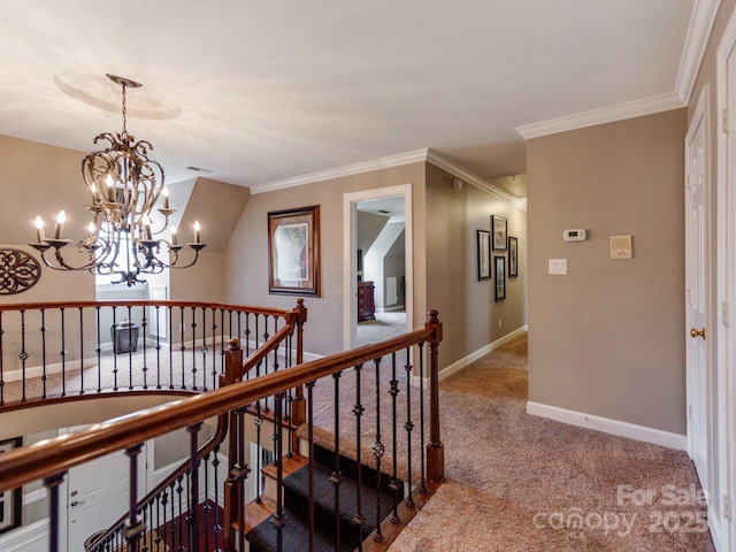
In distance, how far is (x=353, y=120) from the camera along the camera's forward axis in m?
2.88

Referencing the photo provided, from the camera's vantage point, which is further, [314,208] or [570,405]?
[314,208]

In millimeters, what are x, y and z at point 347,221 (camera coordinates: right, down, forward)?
(-233, -633, 4258)

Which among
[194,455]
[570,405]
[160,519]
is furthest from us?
[160,519]

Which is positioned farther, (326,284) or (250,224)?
(250,224)

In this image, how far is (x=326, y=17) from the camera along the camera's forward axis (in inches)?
68.1

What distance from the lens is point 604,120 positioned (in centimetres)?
271

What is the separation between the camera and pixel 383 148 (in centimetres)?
358

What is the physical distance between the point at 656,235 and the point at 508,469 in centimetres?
187

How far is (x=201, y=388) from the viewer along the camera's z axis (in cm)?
381

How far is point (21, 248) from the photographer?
383 centimetres

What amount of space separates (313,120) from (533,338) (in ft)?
8.23

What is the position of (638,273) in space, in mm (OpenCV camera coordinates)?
(1918, -20, 2604)

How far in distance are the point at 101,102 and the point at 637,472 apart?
4330 millimetres

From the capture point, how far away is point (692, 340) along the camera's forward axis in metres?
2.27

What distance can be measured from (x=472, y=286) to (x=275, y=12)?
3.62 m

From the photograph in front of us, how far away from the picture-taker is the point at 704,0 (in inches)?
62.7

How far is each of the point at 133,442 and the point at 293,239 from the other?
4.08 m

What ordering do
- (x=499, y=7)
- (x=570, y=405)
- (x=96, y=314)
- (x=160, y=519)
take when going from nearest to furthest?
(x=499, y=7) → (x=570, y=405) → (x=96, y=314) → (x=160, y=519)

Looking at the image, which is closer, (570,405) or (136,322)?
(570,405)

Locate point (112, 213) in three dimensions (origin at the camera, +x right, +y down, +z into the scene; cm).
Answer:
(-159, -39, 229)

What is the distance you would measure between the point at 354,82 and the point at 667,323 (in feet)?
8.66

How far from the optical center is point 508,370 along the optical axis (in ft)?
13.8
